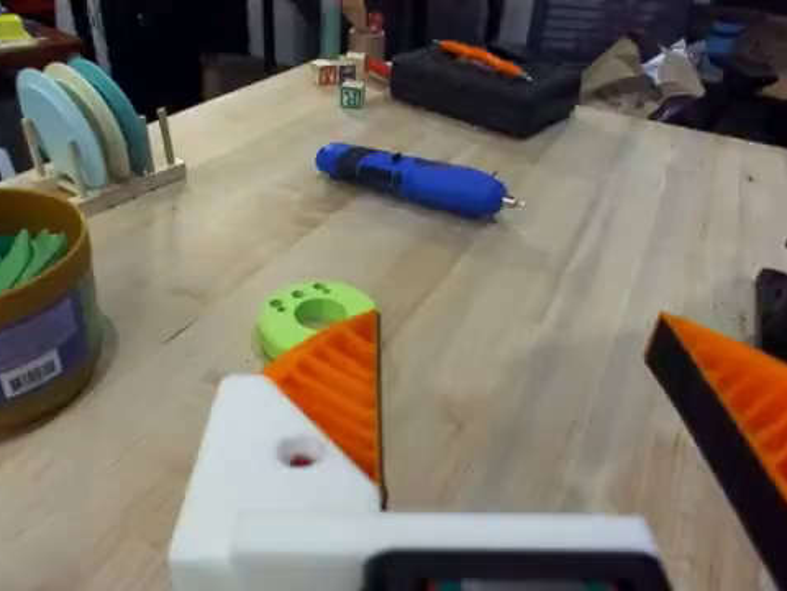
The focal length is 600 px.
gripper aperture needed for the blue screwdriver? Give it in millimetres. Roughly is fine. Spell it out.
=> forty-five millimetres
Please tell me how long the blue screwdriver is. Give it in millimetres. Roughly is fine. Spell it out.
=> two hundred eighteen millimetres
Estimate the camera's range to the blue screwdriver. Give it in millimetres. Roughly is fine. Spell it out.
=> five hundred ninety-eight millimetres
which of the black case and the dish rack does the camera see from farther away
=> the black case
